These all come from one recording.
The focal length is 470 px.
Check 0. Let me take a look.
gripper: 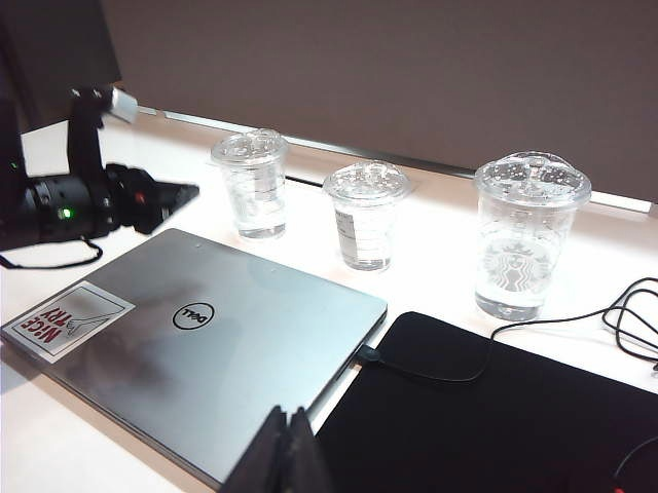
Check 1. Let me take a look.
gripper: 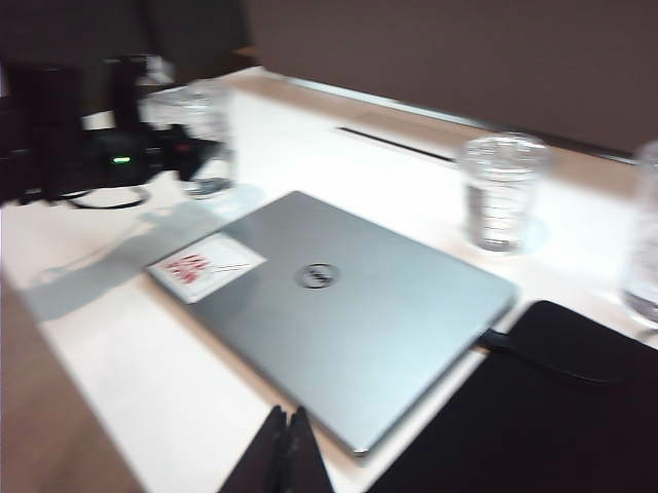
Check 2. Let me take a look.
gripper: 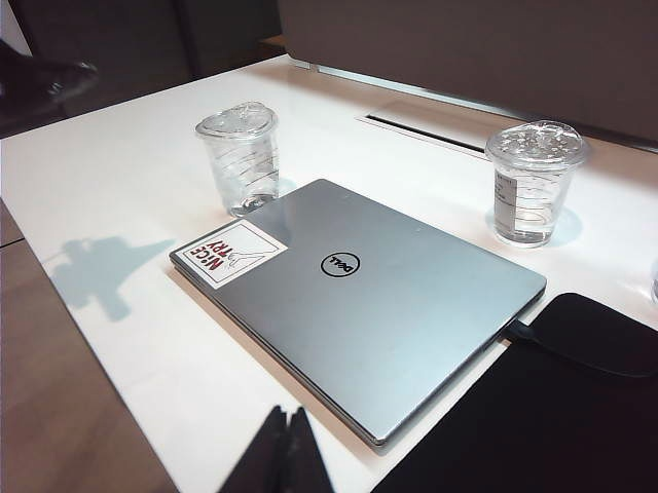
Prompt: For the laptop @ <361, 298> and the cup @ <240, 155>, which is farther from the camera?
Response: The farther one is the cup.

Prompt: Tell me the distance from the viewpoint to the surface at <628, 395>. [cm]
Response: Around 34.2 centimeters.

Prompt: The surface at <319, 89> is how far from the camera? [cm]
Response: The surface at <319, 89> sits about 101.7 centimeters away.

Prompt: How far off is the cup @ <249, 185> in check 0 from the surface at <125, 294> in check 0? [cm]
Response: Close to 18.5 centimeters.

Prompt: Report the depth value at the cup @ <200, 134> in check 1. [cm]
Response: Its depth is about 51.5 centimeters.

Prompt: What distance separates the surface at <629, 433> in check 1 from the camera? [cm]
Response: Depth: 32.8 centimeters.

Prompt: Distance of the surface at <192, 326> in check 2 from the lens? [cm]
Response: I'd estimate 44.5 centimeters.

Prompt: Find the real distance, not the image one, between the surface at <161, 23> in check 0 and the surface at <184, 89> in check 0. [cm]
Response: Roughly 13.4 centimeters.

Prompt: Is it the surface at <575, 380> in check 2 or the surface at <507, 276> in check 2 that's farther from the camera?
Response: That would be the surface at <507, 276> in check 2.

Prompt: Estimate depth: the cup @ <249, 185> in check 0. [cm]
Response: The cup @ <249, 185> in check 0 sits about 56.6 centimeters away.

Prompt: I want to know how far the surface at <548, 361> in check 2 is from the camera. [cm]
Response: Close to 37.4 centimeters.

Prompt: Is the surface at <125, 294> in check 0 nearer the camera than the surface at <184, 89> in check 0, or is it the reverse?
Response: I'd say the surface at <125, 294> in check 0.

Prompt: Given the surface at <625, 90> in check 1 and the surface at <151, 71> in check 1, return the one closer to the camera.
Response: Going with the surface at <151, 71> in check 1.

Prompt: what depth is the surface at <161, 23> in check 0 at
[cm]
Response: 94.2 centimeters, roughly.

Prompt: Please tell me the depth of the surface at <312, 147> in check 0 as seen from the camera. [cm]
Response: 90.8 centimeters.

